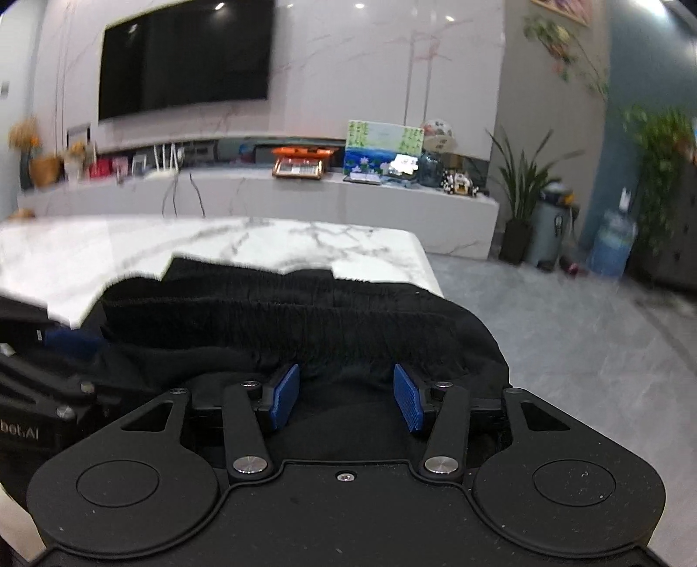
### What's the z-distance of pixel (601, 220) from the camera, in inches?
~59.1 in.

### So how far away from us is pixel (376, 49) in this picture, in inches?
~49.0 in.

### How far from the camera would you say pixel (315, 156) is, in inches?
~54.7 in.

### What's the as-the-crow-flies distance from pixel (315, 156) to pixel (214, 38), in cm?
~88.8 cm.

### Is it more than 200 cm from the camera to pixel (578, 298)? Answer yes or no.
No.

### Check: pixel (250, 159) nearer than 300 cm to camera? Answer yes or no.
Yes.

